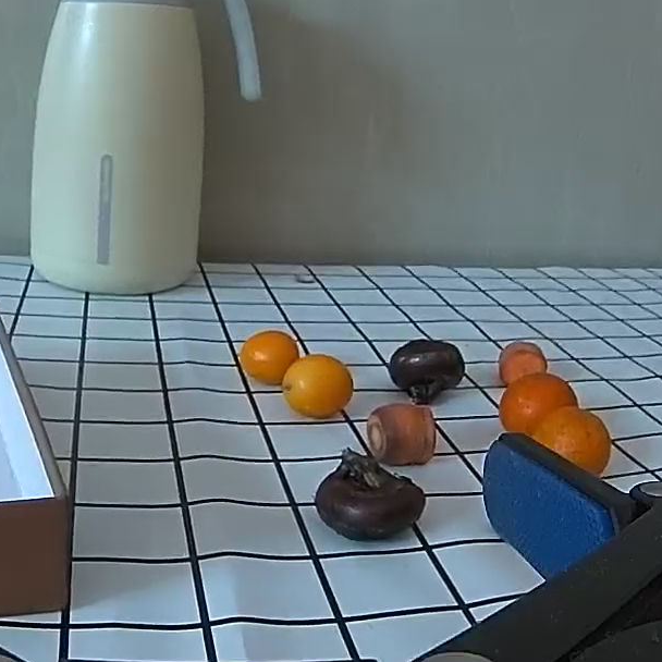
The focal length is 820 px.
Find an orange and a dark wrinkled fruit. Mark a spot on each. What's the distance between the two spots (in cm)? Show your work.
Orange: at (591, 441), depth ≈ 34.3 cm
Dark wrinkled fruit: at (423, 367), depth ≈ 44.4 cm
Offset across the image ≈ 6.3 cm
Depth offset = 44.4 - 34.3 = 10.1 cm
Total distance = √(offset across the image² + depth offset²) = √(6.3² + 10.1²) = 11.9 cm
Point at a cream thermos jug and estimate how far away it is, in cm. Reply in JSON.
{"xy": [120, 87], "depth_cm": 57.4}
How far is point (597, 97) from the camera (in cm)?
75.7
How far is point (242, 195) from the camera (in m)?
0.732
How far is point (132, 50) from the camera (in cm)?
57.2
